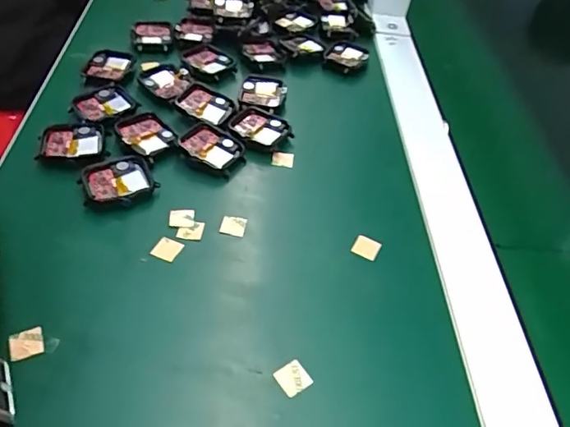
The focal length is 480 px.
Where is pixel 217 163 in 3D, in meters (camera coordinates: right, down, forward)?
(-0.049, -0.036, 0.351)

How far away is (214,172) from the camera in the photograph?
1.127 ft

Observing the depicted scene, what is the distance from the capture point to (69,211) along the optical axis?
31.5 cm

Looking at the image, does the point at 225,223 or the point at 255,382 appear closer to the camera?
the point at 255,382

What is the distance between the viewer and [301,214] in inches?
13.76

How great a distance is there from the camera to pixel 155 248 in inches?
11.74

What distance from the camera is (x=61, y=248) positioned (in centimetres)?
29.8

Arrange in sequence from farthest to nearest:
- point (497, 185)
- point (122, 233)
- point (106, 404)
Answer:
1. point (497, 185)
2. point (122, 233)
3. point (106, 404)

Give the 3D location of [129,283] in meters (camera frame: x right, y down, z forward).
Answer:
(-0.092, 0.041, 0.283)

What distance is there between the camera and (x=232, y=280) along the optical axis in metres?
0.289

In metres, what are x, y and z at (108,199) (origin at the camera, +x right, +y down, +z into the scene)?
(-0.115, -0.009, 0.312)

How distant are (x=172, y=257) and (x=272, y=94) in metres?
0.182

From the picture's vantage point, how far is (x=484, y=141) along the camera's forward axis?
2.854 ft

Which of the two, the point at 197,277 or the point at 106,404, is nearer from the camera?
the point at 106,404

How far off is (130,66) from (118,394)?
0.930ft

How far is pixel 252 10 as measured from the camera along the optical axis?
0.466 m

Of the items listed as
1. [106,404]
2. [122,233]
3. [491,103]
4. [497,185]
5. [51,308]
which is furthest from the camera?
[497,185]

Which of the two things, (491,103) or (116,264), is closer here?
(116,264)

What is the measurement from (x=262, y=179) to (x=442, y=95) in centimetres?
48.9

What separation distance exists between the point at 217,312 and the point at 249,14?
0.315 metres

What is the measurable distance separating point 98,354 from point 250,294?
89mm

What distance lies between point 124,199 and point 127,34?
0.214 meters

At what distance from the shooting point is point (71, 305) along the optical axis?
0.268 meters
